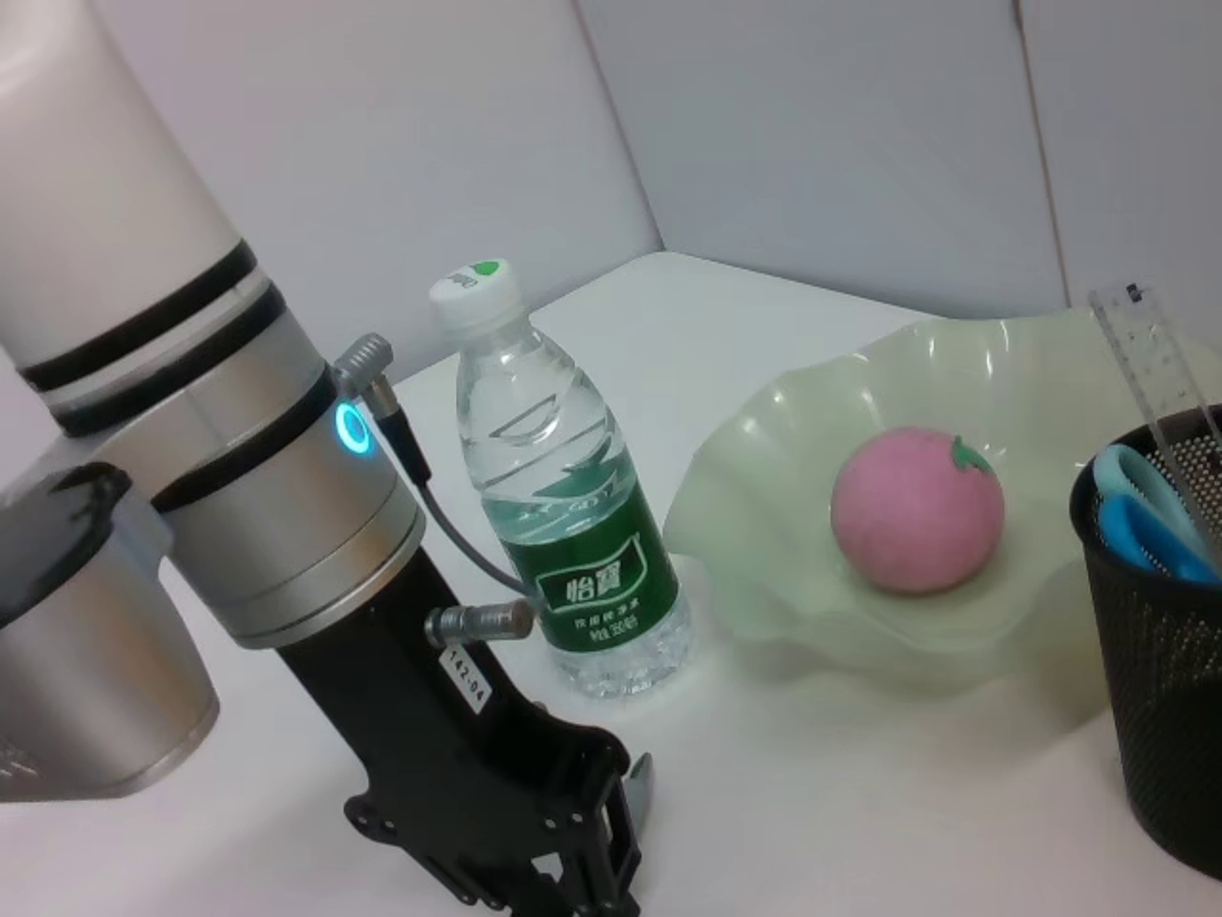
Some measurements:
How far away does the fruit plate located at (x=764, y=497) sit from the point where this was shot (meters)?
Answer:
0.493 meters.
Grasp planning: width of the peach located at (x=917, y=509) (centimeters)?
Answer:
6.3 centimeters.
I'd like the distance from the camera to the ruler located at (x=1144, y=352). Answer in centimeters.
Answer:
31.0 centimeters.
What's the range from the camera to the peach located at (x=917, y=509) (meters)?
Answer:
0.424 meters.
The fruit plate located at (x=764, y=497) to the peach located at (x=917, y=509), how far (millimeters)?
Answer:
83 millimeters.
